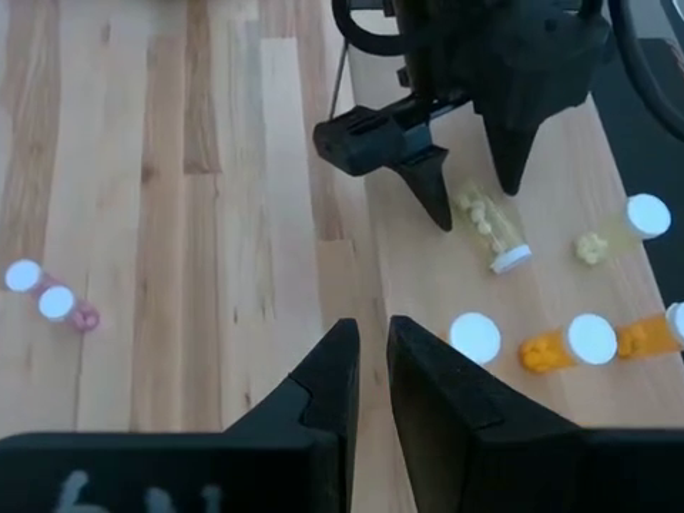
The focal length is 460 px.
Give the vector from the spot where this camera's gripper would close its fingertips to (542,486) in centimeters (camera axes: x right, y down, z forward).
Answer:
(1.2, 0.3, -6.5)

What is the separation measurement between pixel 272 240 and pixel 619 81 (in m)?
1.789

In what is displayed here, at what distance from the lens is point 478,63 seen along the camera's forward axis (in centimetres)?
23.8

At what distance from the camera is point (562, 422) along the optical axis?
6.4 cm

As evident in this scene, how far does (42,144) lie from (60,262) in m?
0.138

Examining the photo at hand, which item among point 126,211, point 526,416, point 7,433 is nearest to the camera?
point 526,416

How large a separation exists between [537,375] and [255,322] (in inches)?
9.79

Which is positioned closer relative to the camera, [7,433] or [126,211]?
[7,433]

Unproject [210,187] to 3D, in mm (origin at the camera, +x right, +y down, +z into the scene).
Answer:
(-138, -72, 478)

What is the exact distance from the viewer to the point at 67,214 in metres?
0.450

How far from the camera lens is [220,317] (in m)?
0.433

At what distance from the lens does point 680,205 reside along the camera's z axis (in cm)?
156.5

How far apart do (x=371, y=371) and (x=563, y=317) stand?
0.183 meters

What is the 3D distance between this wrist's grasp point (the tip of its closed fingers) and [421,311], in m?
0.199

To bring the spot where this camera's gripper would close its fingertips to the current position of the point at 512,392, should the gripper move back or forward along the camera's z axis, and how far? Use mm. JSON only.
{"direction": "back", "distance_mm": 40}

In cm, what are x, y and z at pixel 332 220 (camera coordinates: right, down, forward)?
(-1.0, -3.8, 48.1)

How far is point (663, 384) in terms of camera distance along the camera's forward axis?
0.303 meters

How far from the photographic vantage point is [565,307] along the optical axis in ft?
1.034

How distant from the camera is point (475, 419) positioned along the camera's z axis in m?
0.062

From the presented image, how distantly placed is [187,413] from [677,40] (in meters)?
2.319

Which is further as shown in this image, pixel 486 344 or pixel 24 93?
pixel 24 93

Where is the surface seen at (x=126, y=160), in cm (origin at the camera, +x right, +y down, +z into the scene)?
(-22.7, -10.1, 47.7)

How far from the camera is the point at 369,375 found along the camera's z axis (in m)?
0.430

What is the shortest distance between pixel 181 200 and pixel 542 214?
13.27 inches

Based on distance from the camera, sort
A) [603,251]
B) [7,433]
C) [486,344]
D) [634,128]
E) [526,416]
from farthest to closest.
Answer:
[634,128] → [7,433] → [603,251] → [486,344] → [526,416]

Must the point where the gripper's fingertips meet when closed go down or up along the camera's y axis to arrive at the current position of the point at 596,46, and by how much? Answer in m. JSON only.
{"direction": "up", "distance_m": 0.113}
